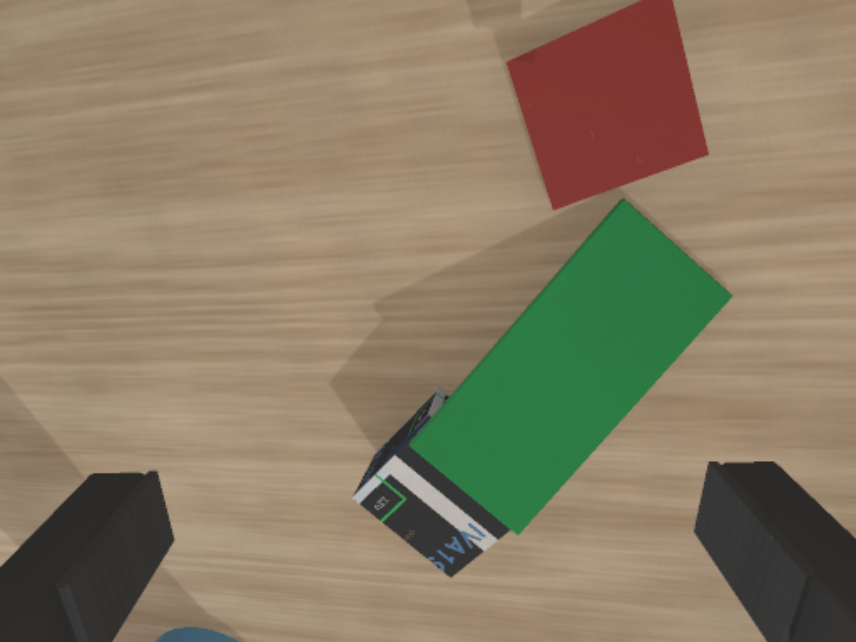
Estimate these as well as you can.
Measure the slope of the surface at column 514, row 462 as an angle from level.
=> 18°
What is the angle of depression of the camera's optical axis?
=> 68°
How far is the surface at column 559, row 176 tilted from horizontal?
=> 0°
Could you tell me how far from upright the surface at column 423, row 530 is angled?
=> 90°
